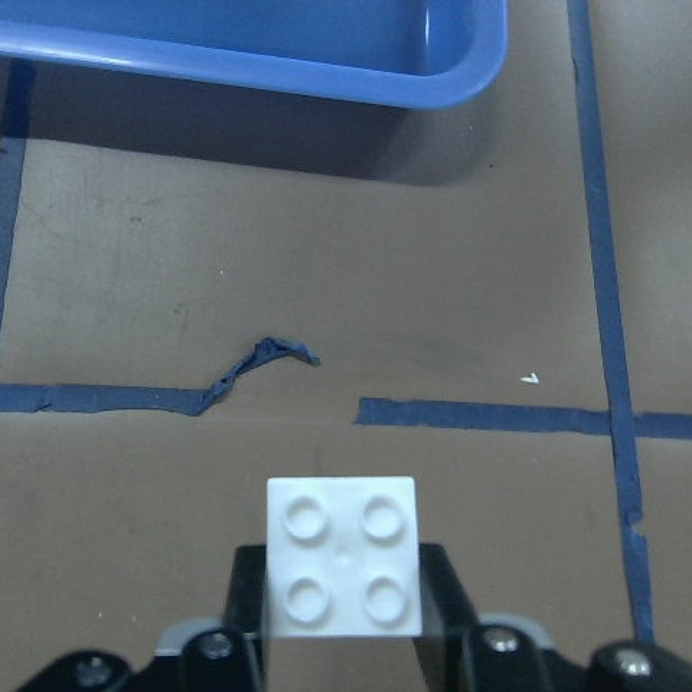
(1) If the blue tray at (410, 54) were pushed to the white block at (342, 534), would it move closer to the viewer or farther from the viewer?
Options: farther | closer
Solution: closer
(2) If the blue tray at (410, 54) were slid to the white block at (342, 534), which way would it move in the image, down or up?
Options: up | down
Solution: down
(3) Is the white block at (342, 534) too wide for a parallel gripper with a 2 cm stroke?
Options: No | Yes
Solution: Yes
